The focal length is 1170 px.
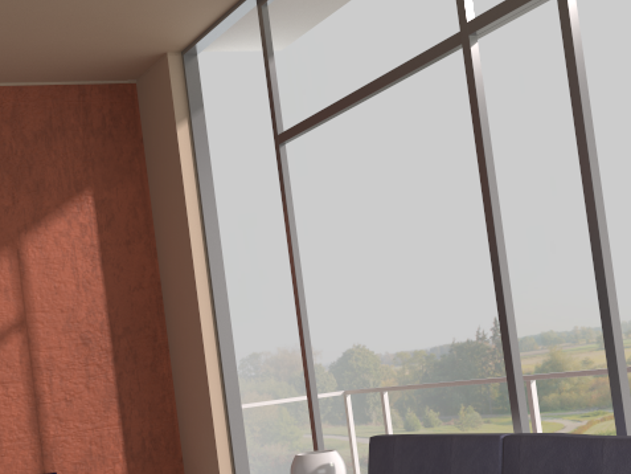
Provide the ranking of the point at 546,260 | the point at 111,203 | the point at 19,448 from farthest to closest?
the point at 546,260 → the point at 111,203 → the point at 19,448

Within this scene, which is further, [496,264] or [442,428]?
[442,428]

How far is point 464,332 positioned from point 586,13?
644 centimetres

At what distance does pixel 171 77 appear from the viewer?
6.85 m

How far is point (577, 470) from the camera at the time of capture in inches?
132

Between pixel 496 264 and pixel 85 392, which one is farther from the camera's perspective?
pixel 85 392

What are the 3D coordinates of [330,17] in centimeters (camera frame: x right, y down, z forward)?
(27, -439, 2428)

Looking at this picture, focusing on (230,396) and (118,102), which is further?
(118,102)

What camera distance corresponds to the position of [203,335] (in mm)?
6676

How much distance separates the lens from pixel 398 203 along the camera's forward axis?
23669 millimetres

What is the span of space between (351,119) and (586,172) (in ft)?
66.2

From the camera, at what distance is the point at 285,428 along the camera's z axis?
23783mm

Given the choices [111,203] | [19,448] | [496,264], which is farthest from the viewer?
[111,203]

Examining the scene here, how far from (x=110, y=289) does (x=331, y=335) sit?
16.8m

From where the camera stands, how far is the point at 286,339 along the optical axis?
23.9m

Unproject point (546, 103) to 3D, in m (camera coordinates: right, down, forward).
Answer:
(4.39, -2.51, 23.22)

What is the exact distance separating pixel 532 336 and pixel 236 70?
26.5 ft

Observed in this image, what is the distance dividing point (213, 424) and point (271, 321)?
57.2ft

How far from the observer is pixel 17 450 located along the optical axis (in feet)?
21.8

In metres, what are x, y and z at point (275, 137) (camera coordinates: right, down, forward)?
(-0.20, -0.50, 5.98)

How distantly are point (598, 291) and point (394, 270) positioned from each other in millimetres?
19652

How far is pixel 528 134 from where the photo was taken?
76.3 feet

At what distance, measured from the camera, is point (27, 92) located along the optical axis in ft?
23.1
